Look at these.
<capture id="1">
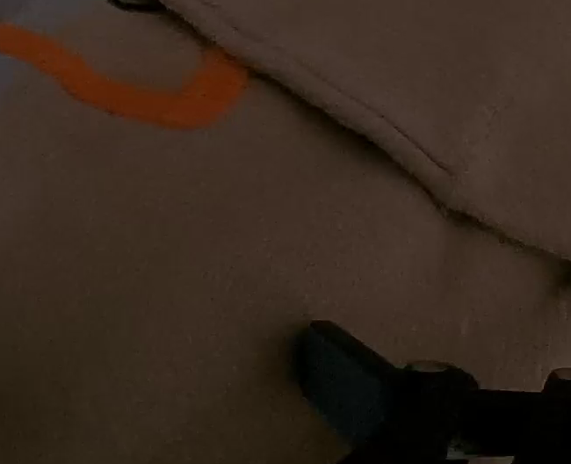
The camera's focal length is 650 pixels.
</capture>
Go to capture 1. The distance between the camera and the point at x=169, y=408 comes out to 14.6cm.
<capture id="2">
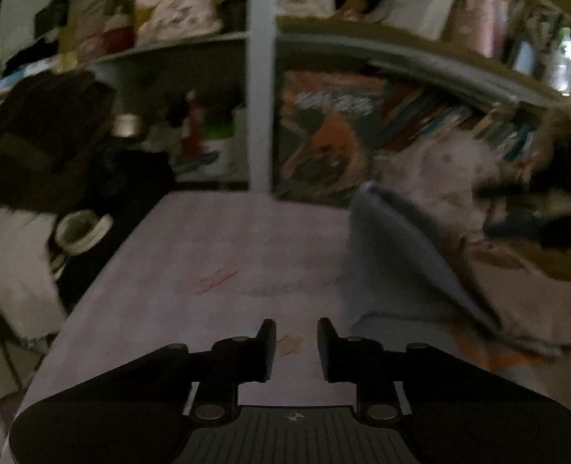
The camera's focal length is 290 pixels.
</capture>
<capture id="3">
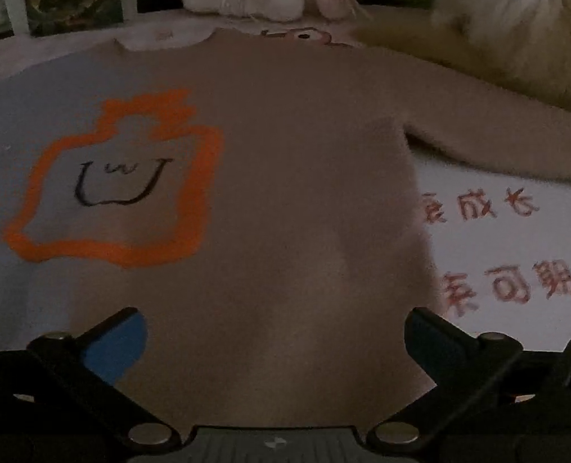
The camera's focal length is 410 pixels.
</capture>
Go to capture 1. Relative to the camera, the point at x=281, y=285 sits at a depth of 16.8cm.
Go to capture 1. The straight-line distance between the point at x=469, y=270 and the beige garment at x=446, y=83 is 5.9cm.
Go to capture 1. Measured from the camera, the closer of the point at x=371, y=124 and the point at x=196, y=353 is the point at x=196, y=353.
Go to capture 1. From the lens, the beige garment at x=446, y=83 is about 19.9cm away.
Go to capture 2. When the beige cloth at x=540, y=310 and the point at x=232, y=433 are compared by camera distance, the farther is the beige cloth at x=540, y=310.
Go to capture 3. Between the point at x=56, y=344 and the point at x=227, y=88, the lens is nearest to the point at x=56, y=344.
